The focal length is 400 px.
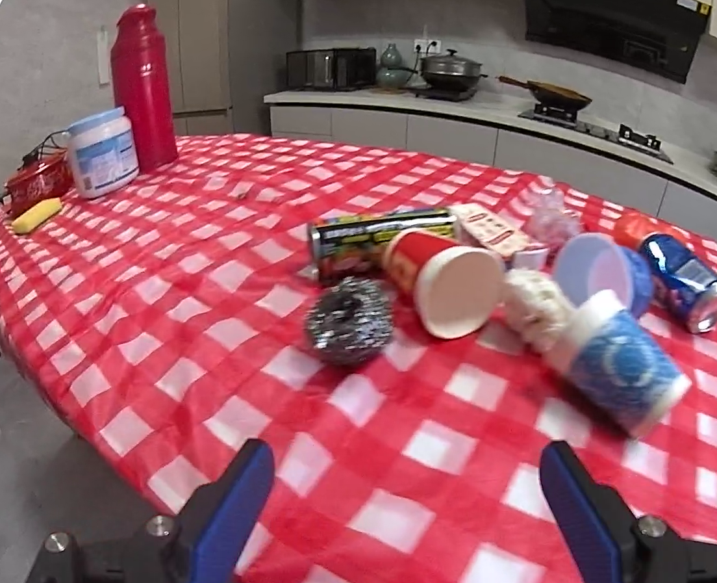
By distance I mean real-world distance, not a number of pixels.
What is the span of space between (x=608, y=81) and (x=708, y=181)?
2.590 feet

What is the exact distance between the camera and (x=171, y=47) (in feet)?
6.436

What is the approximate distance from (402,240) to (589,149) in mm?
1554

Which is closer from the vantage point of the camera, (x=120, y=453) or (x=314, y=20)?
(x=120, y=453)

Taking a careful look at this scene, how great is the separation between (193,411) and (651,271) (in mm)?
425

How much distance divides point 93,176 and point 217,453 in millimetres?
660

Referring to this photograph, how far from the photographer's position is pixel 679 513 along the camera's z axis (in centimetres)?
15.0

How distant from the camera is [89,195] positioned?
2.038 ft

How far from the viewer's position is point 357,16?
6.893 feet

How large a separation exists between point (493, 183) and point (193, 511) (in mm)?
613

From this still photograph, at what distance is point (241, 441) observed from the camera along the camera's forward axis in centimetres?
21.6

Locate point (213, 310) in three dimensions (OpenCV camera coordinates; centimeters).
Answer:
(-12.3, 1.4, 32.2)

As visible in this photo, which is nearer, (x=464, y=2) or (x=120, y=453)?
(x=120, y=453)

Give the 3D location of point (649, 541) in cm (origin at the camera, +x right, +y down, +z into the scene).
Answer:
(5.6, 4.7, 5.0)

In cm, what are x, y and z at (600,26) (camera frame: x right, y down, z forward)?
(110.3, -135.1, 134.9)

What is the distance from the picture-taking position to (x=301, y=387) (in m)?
0.250

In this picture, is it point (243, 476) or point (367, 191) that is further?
point (367, 191)

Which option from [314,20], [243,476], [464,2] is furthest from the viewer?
[314,20]

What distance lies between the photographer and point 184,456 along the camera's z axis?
20.7 centimetres

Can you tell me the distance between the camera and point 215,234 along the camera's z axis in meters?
0.445

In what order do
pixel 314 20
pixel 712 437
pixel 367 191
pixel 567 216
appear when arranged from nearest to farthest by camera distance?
pixel 712 437 → pixel 567 216 → pixel 367 191 → pixel 314 20

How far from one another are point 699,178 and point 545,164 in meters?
0.714

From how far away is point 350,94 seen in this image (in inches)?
76.89
